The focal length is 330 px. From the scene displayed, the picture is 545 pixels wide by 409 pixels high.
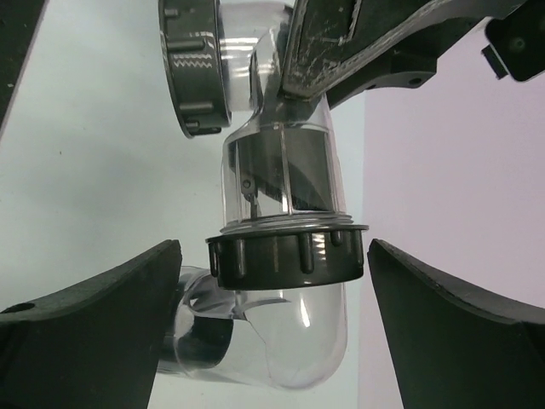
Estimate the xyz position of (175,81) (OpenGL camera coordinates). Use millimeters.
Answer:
(-38, 47, -131)

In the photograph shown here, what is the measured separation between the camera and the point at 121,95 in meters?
0.36

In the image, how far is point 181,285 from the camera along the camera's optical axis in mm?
143

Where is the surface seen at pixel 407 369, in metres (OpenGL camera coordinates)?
(0.042, -0.053, -0.105)

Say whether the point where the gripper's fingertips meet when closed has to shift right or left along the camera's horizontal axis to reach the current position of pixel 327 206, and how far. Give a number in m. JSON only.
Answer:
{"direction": "right", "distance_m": 0.022}

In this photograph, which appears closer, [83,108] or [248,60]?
[248,60]

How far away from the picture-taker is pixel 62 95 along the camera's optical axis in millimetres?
316

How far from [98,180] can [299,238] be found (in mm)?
286

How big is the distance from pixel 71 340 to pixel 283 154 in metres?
0.09

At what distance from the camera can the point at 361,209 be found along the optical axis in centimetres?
80.6

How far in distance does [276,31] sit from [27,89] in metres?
0.27

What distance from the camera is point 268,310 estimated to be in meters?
0.12

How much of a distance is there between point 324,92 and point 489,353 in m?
0.11

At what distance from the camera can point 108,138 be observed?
34.5cm

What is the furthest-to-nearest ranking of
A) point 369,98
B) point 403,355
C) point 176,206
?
point 369,98 > point 176,206 > point 403,355

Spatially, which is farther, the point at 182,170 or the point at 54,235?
the point at 182,170

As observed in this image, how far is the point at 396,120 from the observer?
2.726 ft

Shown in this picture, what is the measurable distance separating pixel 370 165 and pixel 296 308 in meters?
0.77

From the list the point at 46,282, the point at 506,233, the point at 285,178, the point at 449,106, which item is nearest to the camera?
the point at 285,178

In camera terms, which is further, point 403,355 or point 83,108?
point 83,108

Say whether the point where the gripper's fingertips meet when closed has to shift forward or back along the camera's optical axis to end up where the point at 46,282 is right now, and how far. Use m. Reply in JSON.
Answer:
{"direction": "forward", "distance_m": 0.145}

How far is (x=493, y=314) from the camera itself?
0.07m

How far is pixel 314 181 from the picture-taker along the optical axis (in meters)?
0.13

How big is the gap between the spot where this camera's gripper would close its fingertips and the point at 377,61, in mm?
132

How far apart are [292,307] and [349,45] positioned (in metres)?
0.11

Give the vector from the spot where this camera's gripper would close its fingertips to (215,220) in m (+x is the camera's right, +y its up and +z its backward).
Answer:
(-0.075, -0.006, -0.298)

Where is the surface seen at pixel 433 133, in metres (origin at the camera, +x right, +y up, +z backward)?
(0.362, 0.157, -0.762)
